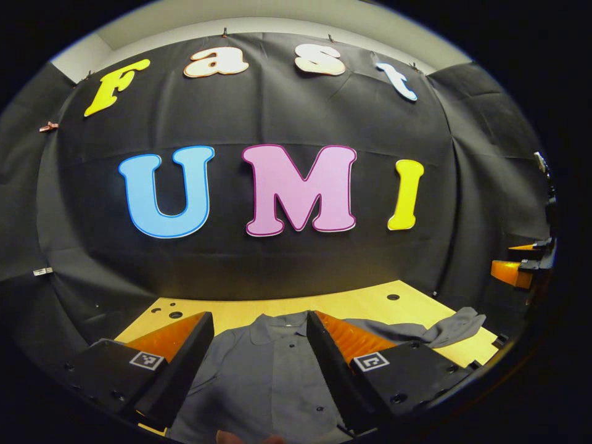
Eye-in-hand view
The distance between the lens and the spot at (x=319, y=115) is 0.553 metres.
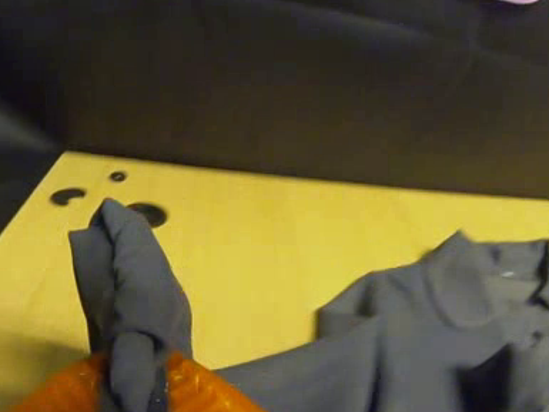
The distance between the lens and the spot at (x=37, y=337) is 0.334 metres.
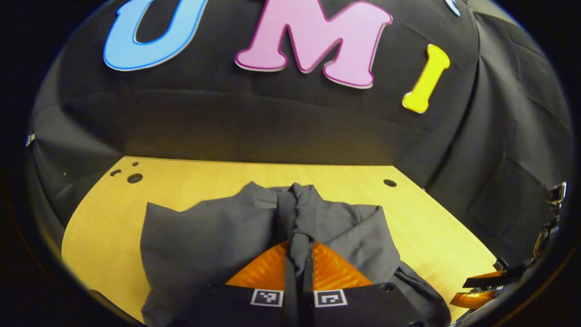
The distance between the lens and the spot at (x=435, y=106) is 0.499 metres.
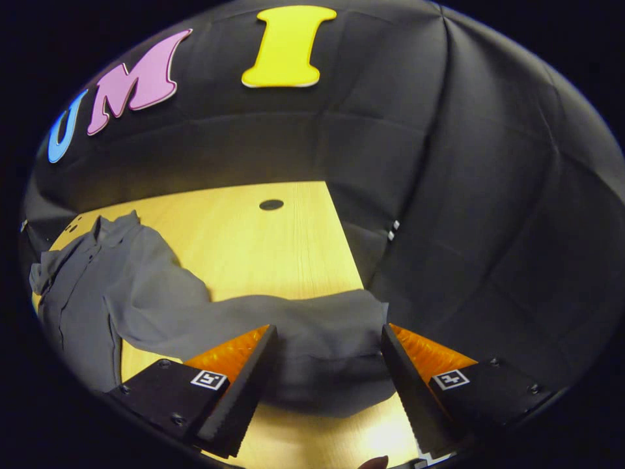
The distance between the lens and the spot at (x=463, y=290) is 0.388 metres.
